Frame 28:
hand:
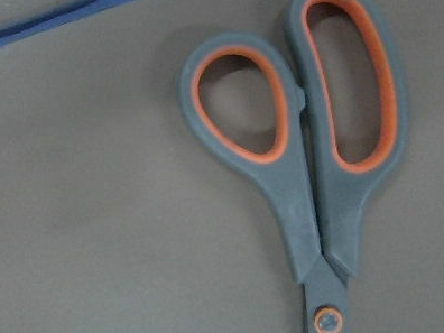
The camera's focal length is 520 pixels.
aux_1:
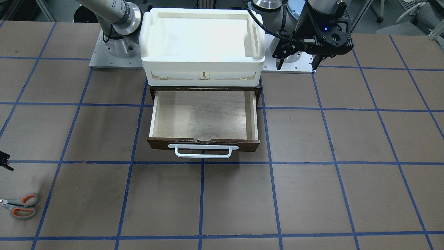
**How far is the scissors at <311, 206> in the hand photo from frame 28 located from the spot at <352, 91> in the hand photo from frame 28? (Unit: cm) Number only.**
4.6

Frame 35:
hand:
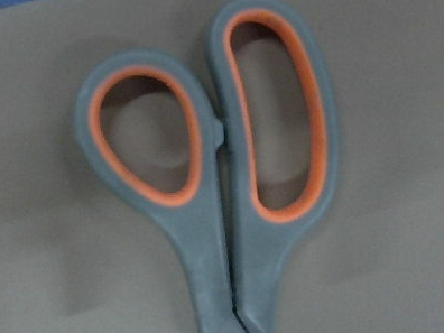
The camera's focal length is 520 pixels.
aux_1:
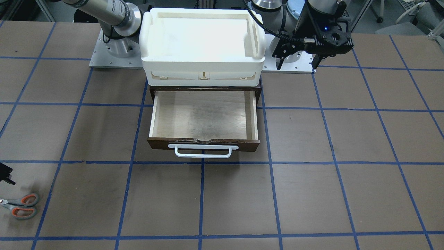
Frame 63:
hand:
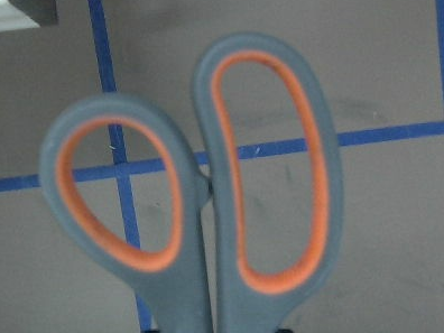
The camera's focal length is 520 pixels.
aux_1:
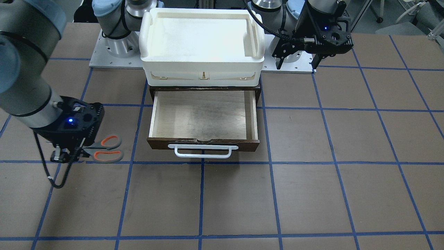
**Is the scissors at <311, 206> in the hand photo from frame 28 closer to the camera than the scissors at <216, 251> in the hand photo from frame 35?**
no

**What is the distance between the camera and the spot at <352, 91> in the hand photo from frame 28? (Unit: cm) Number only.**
19.5

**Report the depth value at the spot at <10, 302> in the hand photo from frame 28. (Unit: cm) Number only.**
18.8

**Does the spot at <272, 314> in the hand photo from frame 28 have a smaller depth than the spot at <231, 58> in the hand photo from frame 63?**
no

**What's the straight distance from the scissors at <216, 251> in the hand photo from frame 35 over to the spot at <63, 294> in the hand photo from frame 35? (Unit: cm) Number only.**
5.1

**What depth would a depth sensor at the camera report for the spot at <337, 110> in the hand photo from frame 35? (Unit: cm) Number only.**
17.1

